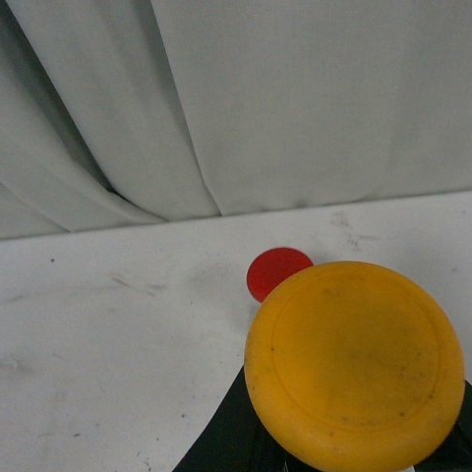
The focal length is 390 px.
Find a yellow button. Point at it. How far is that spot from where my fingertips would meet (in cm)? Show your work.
Where the fingertips would meet: pixel (318, 328), depth ≈ 10.0 cm
Yellow button: pixel (353, 366), depth ≈ 6.4 cm
Ahead = object depth − fingertip depth = 6.4 − 10.0 = -3.6 cm
Right of the fingertips ≈ 0.3 cm
Down from the fingertips ≈ -0.2 cm
Distance = √(ahead² + right² + down²) = √((-3.6)² + 0.3² + (-0.2)²) = 3.6 cm
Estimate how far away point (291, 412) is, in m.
0.061
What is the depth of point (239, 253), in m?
0.318
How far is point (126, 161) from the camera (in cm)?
26.7
